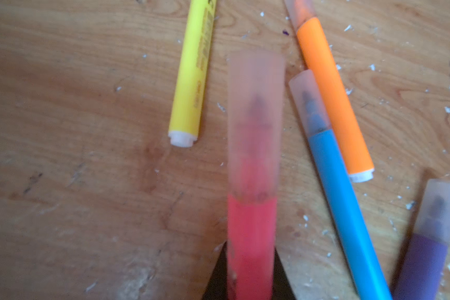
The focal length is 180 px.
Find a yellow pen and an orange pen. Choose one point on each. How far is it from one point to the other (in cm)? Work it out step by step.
Yellow pen: pixel (192, 73), depth ≈ 9.7 cm
Orange pen: pixel (334, 94), depth ≈ 10.8 cm
Gap across the image ≈ 8.4 cm
Depth gap = 10.8 - 9.7 = 1.1 cm
Straight-line distance = sqrt(gap across the image^2 + depth gap^2) = sqrt(8.4^2 + 1.1^2) = 8.5 cm
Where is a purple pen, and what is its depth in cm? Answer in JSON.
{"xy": [419, 270], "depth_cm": 9.9}
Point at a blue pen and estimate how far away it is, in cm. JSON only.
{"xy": [344, 216], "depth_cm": 9.8}
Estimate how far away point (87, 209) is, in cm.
9.3
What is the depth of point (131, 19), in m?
0.111
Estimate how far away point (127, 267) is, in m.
0.091
